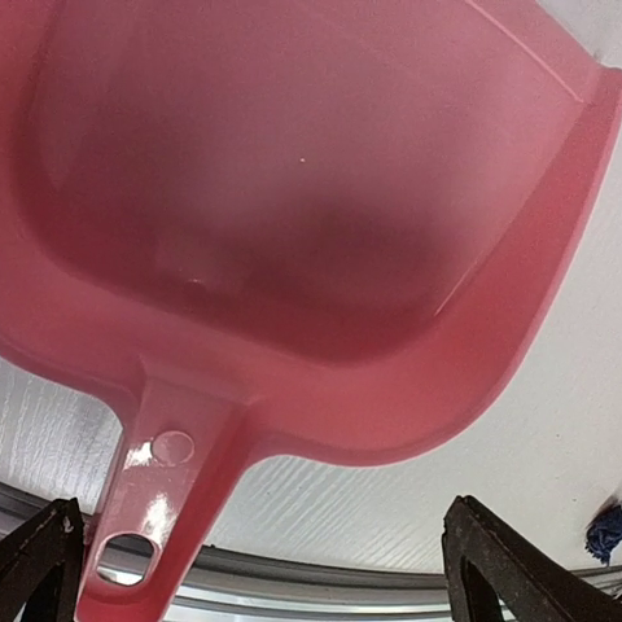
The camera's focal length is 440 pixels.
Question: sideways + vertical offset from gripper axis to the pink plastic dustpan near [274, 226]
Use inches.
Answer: right by 0.1 in and up by 2.4 in

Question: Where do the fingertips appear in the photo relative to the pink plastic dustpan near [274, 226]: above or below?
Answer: below

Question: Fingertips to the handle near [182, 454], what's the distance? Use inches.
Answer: 1.2 in

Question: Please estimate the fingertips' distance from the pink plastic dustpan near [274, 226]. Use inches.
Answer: 2.8 in

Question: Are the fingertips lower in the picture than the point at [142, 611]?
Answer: no

